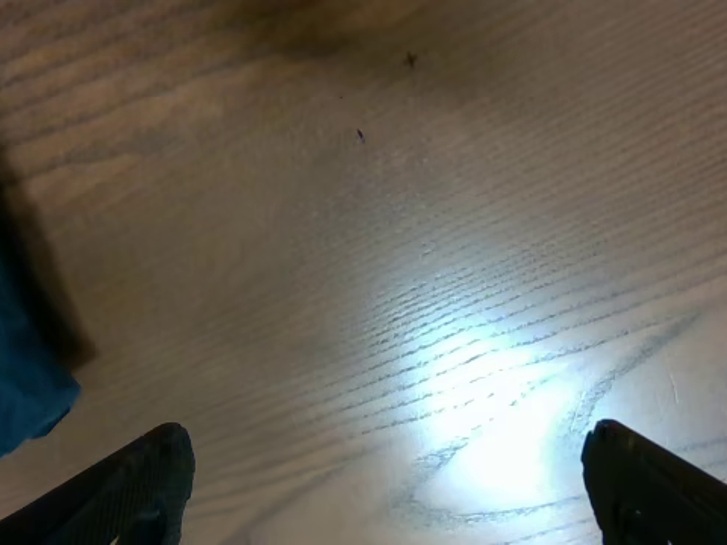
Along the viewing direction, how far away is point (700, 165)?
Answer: It's 8.2 in away.
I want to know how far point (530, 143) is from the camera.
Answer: The depth is 8.3 in.
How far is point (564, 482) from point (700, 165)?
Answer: It comes to 6.7 in.
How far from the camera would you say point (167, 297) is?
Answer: It's roughly 9.6 in from the lens.
